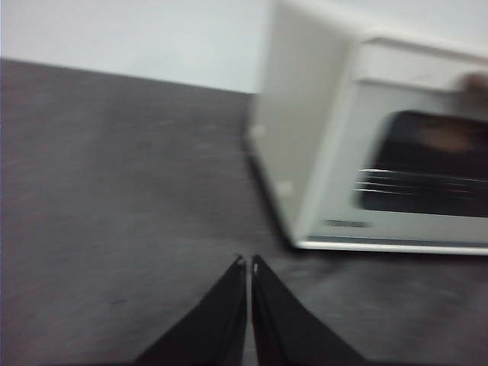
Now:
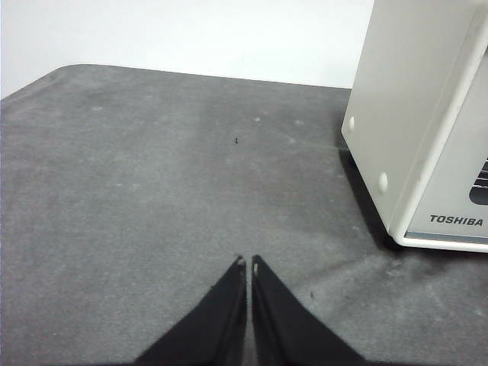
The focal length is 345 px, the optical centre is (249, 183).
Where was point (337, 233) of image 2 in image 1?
[246, 238]
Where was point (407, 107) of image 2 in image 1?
[305, 122]
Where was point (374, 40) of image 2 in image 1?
[276, 56]
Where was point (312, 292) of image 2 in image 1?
hidden
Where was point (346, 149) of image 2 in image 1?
[254, 154]
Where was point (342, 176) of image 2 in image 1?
[251, 182]
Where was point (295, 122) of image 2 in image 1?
[204, 126]
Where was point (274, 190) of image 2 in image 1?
[185, 197]
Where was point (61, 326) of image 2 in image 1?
out of view
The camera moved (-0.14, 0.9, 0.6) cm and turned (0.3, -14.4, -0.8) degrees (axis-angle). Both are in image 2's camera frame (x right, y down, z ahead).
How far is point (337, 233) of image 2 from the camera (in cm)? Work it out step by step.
Match in image 1: (246, 238)
Lens distortion: small
Corrected for the turn = (246, 238) rotated by (-0.3, 14.4, 0.8) degrees = (334, 242)
Shift in y = 242 − 233 = 9 px, too small to triangulate
Depth by eye ≈ 31.7 cm
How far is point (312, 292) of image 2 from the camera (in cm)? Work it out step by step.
Match in image 1: hidden, so can't triangulate
Depth by eye ≈ 25.8 cm
